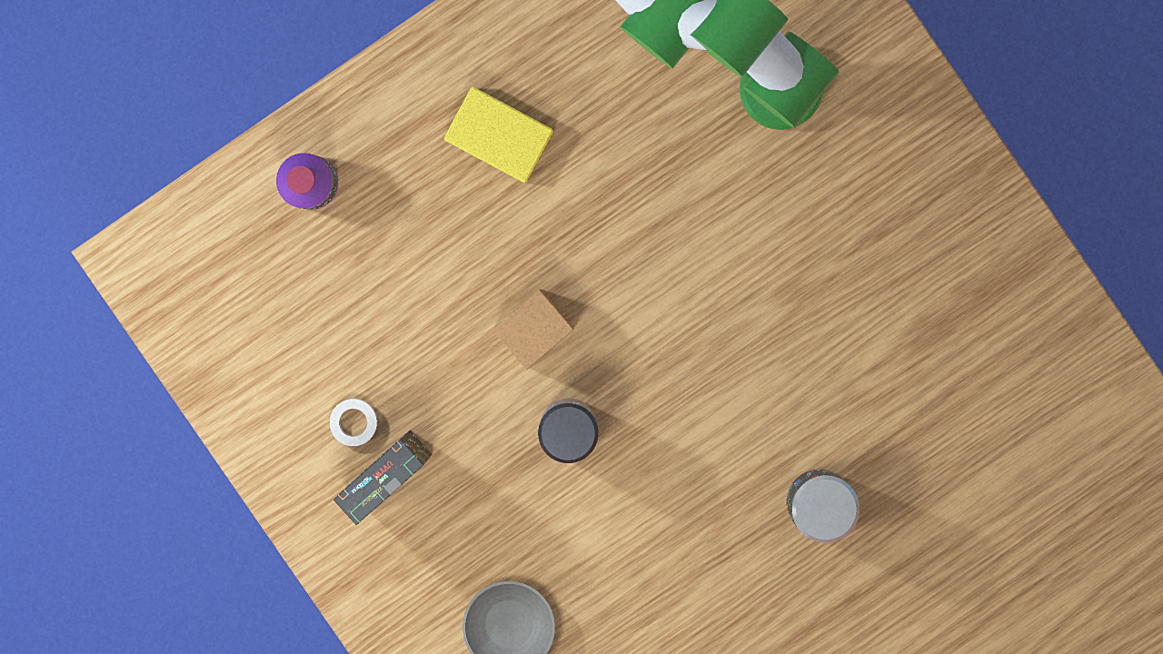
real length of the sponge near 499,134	0.3 feet
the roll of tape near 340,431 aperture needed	0.2 feet
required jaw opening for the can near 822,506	0.3 feet
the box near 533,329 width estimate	0.2 feet
